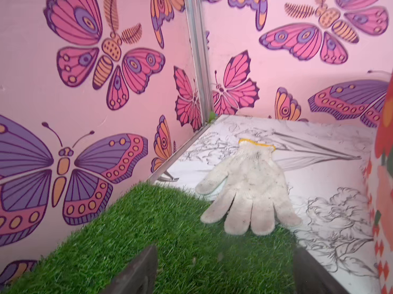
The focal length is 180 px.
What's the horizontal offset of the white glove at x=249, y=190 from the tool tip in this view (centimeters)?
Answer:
4.2 cm to the right
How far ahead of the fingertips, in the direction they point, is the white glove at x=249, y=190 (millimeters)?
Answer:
approximately 163 mm
